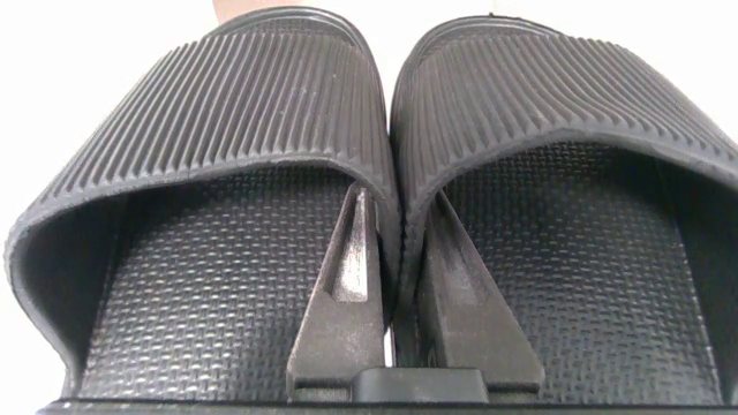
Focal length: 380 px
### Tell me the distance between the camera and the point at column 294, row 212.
4.9 inches

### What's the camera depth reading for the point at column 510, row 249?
4.9 inches

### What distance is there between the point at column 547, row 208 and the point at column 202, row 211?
4.7 inches

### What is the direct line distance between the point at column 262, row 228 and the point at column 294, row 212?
0.5 inches

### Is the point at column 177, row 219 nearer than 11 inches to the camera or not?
yes

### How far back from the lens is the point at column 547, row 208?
5.2 inches

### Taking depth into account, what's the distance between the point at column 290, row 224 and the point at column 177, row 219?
1.4 inches

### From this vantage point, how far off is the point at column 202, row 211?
5.0 inches

